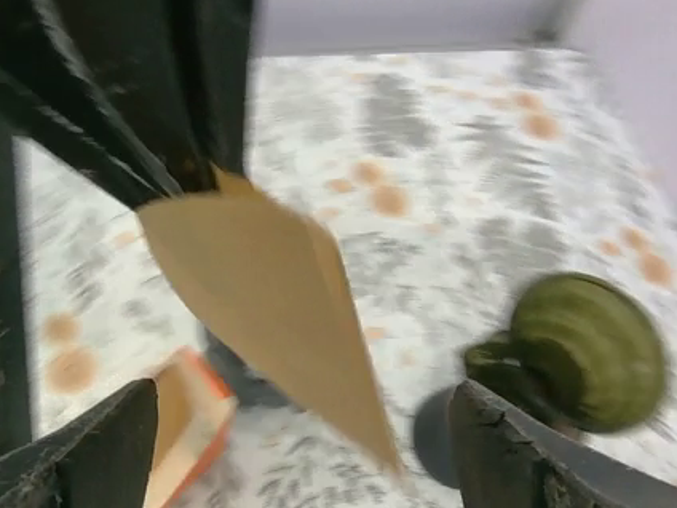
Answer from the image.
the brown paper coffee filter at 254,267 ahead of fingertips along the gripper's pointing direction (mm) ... 26
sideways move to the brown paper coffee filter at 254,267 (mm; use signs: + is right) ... -11
